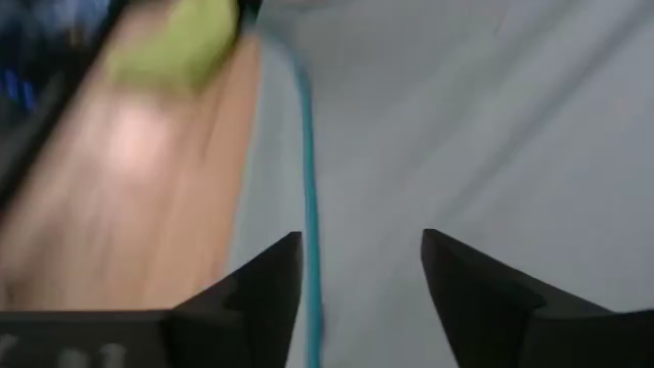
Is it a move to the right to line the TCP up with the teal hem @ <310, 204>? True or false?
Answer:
False
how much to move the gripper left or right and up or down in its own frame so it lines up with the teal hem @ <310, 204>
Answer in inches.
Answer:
0.9 inches to the left; 0.8 inches down
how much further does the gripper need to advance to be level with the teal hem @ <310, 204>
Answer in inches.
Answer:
3.3 inches
